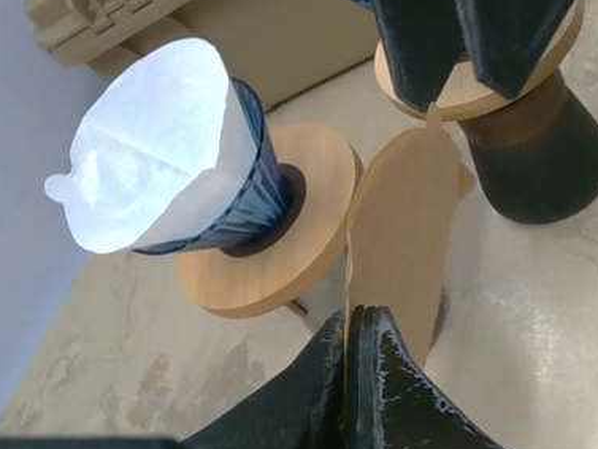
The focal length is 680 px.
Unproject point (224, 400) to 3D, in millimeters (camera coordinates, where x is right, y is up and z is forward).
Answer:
(-52, -130, 519)

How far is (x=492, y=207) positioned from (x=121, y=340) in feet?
1.157

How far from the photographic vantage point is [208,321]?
578 mm

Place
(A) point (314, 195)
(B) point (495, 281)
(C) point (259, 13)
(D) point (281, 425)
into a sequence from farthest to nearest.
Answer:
(C) point (259, 13) → (B) point (495, 281) → (A) point (314, 195) → (D) point (281, 425)

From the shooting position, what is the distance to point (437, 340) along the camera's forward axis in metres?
0.436

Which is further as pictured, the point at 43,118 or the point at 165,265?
the point at 43,118

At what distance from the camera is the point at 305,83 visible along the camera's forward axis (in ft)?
2.189

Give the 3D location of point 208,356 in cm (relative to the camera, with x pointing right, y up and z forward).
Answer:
(-6.8, -10.3, 55.5)

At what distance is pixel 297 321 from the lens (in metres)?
0.519

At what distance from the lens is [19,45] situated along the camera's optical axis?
0.716 meters

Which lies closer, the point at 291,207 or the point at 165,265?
the point at 291,207

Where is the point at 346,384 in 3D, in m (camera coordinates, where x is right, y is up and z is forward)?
(0.008, -0.024, 0.105)

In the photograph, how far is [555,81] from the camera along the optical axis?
1.224ft

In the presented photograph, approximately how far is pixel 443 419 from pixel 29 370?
0.671m

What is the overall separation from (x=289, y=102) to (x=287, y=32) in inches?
3.57

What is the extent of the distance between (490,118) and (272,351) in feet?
0.810

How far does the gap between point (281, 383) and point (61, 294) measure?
0.686 metres

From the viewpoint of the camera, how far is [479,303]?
43.2 centimetres

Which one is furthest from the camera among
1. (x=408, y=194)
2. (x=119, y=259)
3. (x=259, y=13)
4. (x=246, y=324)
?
(x=119, y=259)

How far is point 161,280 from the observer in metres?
0.649

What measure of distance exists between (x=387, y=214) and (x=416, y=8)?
0.338ft

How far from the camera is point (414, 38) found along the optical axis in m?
0.233

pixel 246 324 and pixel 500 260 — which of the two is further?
pixel 246 324
